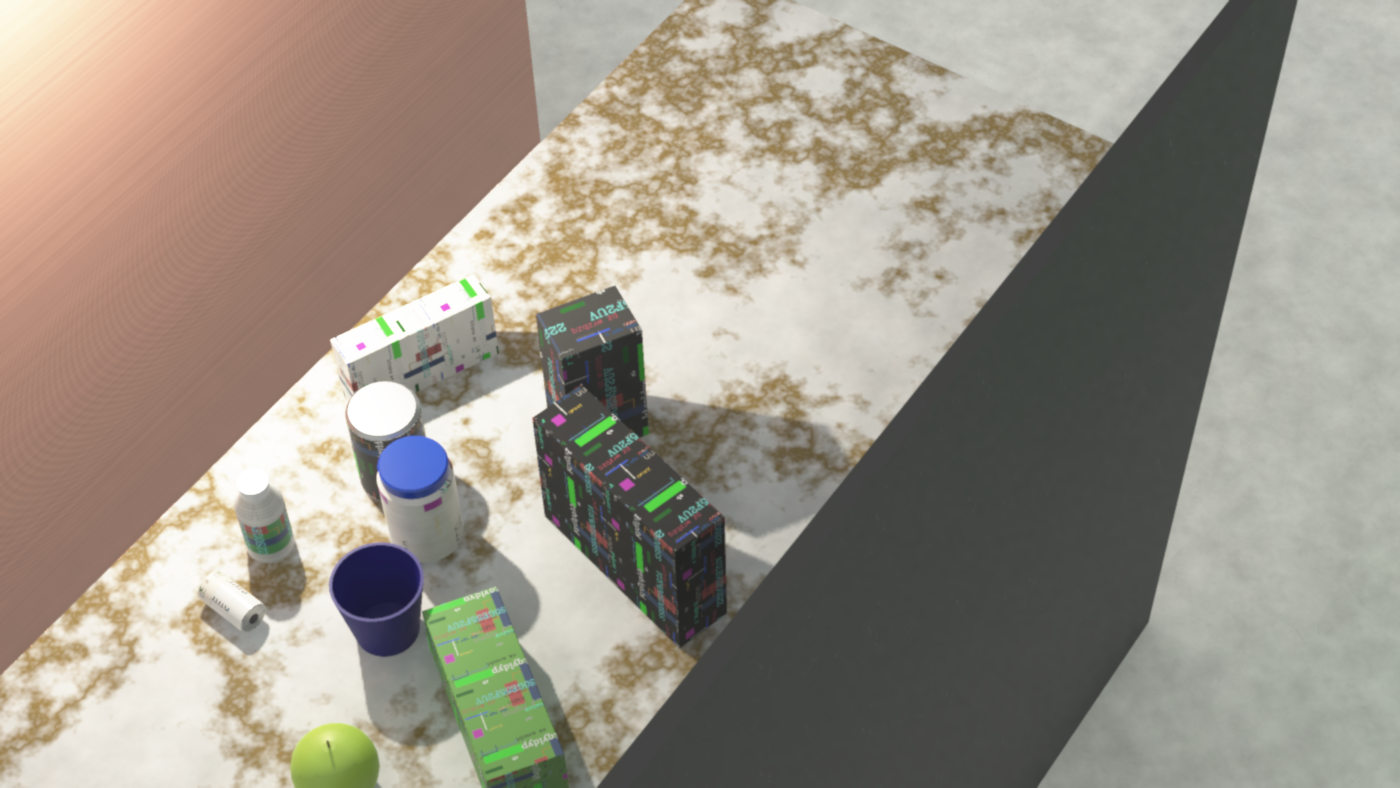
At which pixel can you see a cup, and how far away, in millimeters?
(379, 596), 2244 millimeters

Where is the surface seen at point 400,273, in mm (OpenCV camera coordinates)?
(-412, -166, 3171)

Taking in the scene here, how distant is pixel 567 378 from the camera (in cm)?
225.0

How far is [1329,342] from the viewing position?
356.0 cm

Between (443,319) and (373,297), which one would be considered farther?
(373,297)

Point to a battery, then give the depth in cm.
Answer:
(231, 601), 222.3 cm

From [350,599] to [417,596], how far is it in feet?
0.297

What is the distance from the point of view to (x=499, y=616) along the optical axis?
2.163 metres

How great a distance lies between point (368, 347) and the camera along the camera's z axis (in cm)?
233.9

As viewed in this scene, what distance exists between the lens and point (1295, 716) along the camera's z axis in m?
3.152

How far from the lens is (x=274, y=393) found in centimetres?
303.6

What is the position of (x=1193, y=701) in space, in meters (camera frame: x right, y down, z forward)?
(0.678, 0.422, 3.170)

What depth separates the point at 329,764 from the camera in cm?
206.4

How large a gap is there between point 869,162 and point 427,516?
27.97 inches

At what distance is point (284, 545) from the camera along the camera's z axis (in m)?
2.279

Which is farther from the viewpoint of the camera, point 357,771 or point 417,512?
point 417,512

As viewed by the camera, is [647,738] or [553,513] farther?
[553,513]

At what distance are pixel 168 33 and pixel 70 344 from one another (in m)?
0.377

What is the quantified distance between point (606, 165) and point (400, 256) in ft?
2.023
